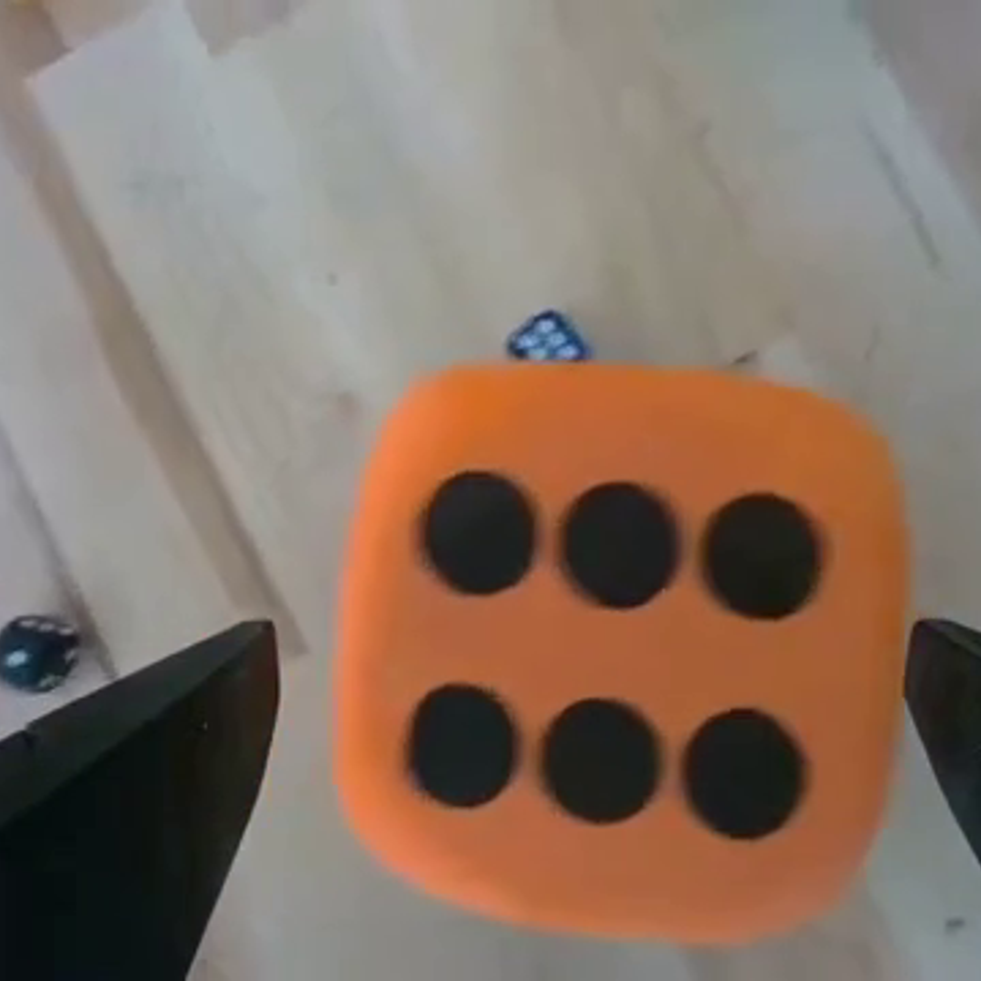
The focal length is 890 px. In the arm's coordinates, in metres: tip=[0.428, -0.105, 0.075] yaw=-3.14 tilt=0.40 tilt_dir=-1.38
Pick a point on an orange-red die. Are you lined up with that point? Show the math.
Orange-red die: at (611, 655)
Spot straight below the gripper: (601, 645)
Error right in the picture ≈ 0.002 m
Error up in the picture ≈ -0.002 m
Picture right, in the arm's axes = (cos(yaw), sin(yaw)) = (cos(-3.14), sin(-3.14)) = (-1.000, -0.002)
Picture up, in the arm's axes = (-sin(yaw), cos(yaw)) = (0.002, -1.000)
Move = error right × picture right + error up × picture up = 0.002 × (-1.000, -0.002) + (-0.002) × (0.002, -1.000) = (-0.002, 0.002) m
Target = tip + move = (0.428, -0.105) + (-0.002, 0.002) = (0.426, -0.103) m
Length of the move = √((-0.002)² + 0.002²) = 0.003 m
Lined up (within 0.02 m)? 0.003 < 0.02, so yes
